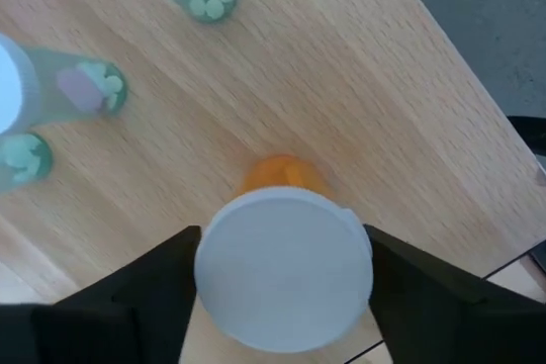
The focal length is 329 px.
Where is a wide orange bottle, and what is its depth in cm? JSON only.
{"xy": [284, 268], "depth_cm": 8.3}
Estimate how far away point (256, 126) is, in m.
0.14
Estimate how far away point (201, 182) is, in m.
0.15
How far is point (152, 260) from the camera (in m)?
0.08
